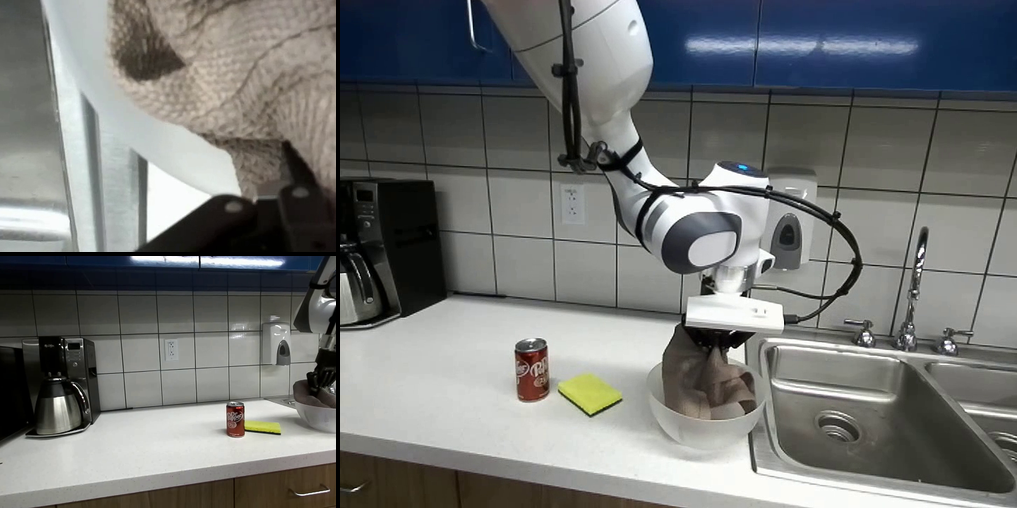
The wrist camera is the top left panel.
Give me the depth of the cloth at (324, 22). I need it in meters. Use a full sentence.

The z-distance from the camera to the cloth at (324, 22) is 0.123 m.

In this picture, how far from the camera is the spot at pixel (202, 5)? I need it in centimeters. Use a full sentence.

The spot at pixel (202, 5) lies at roughly 14.5 cm from the camera.

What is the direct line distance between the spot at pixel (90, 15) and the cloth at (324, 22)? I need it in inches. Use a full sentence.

The real-world distance between the spot at pixel (90, 15) and the cloth at (324, 22) is approximately 3.5 in.

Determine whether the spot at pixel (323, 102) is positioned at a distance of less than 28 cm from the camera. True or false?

True.

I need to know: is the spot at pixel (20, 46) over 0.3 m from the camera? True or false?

True.

